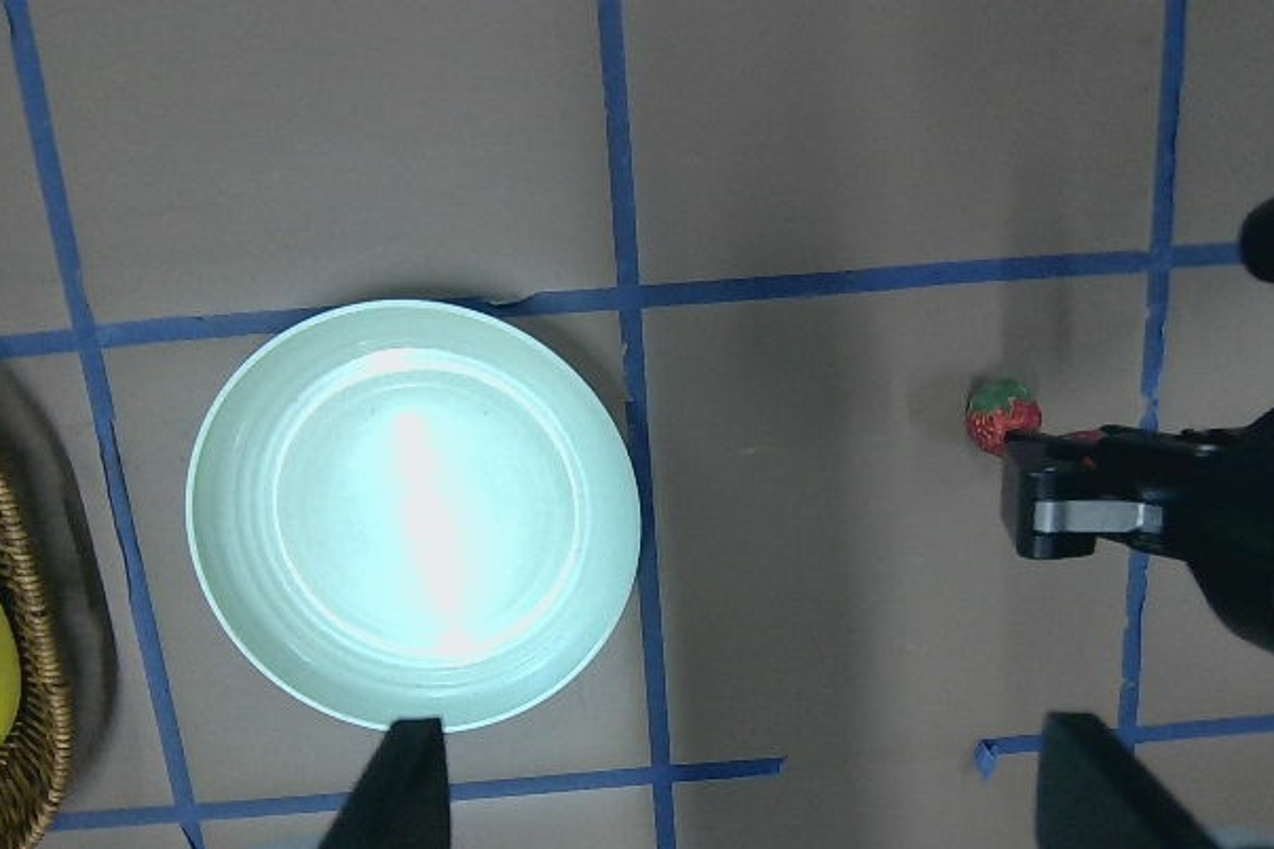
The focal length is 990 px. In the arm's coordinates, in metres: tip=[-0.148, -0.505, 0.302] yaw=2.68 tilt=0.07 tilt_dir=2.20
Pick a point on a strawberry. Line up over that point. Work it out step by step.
Strawberry: at (1002, 406)
Where the gripper would land: (670, 434)
Gap right in the image ≈ 0.143 m
Gap up in the image ≈ 0.013 m
Image right, in the arm's axes = (cos(yaw), sin(yaw)) = (cos(2.68), sin(2.68)) = (-0.895, 0.445)
Image up, in the arm's axes = (-sin(yaw), cos(yaw)) = (-0.445, -0.895)
Move = gap right · image right + gap up · image up = 0.143 · (-0.895, 0.445) + 0.013 · (-0.445, -0.895) = (-0.134, 0.052) m
New position = tip + move = (-0.148, -0.505) + (-0.134, 0.052) = (-0.282, -0.453) m
Length of the move = √((-0.134)² + 0.052²) = 0.144 m
Already lined up (within 0.02 m)? 0.144 ≥ 0.02, so no
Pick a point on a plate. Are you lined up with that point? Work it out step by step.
Plate: at (415, 497)
Where the gripper would land: (670, 434)
Gap right in the image ≈ -0.117 m
Gap up in the image ≈ -0.025 m
Image right, in the arm's axes = (cos(yaw), sin(yaw)) = (cos(2.68), sin(2.68)) = (-0.895, 0.445)
Image up, in the arm's axes = (-sin(yaw), cos(yaw)) = (-0.445, -0.895)
Move = gap right · image right + gap up · image up = -0.117 · (-0.895, 0.445) + (-0.025) · (-0.445, -0.895) = (0.116, -0.030) m
New position = tip + move = (-0.148, -0.505) + (0.116, -0.030) = (-0.032, -0.535) m
Length of the move = √(0.116² + (-0.030)²) = 0.120 m
Lined up (within 0.02 m)? 0.120 ≥ 0.02, so no
